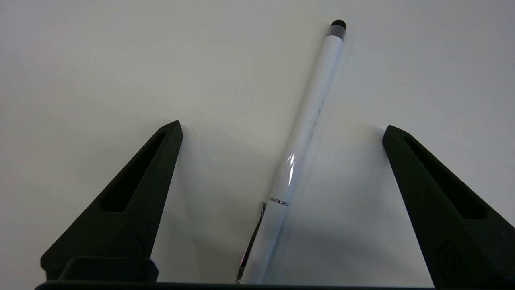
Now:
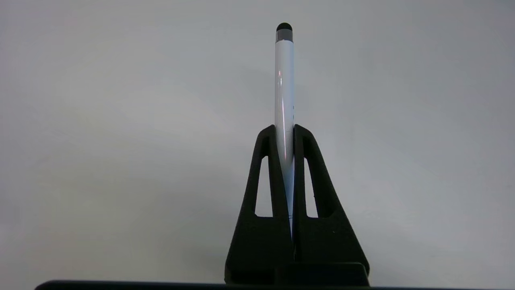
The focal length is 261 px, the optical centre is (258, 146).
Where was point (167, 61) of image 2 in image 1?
out of view
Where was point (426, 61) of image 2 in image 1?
out of view
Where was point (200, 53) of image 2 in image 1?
out of view
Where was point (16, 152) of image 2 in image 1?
out of view
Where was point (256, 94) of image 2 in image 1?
out of view
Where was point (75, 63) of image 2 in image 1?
out of view
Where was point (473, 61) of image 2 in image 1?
out of view
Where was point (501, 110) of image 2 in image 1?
out of view
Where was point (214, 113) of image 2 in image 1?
out of view
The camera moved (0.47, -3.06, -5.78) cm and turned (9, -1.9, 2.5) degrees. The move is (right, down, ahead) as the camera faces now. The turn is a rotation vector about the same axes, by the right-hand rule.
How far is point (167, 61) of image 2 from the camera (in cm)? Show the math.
Match in image 1: out of view, so can't triangulate
Depth by eye ~ 19.9 cm
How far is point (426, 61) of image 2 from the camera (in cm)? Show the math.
Match in image 1: out of view, so can't triangulate
Depth by eye ~ 20.2 cm
